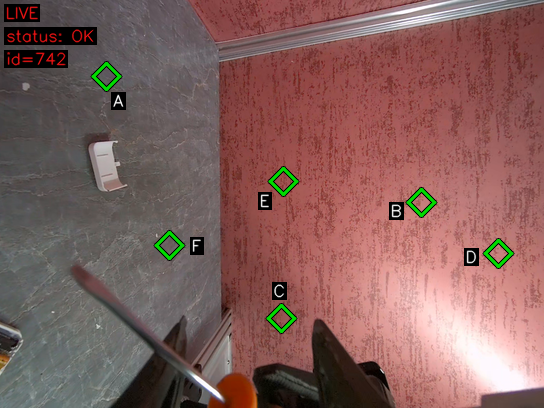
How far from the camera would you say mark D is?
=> 59.6cm, roughly.
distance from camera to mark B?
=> Somewhere near 61.6cm.
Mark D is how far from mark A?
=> Somewhere around 84.6cm.
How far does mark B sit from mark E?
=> Straight line: 35.0cm.
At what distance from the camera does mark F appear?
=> Estimated at 39.7cm.
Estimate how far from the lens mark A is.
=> Approximately 26.8cm.
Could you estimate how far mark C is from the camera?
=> It's 68.7cm away.
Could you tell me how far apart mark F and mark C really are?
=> I get 43.5cm.
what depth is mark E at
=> Mark E sits about 66.8cm away.
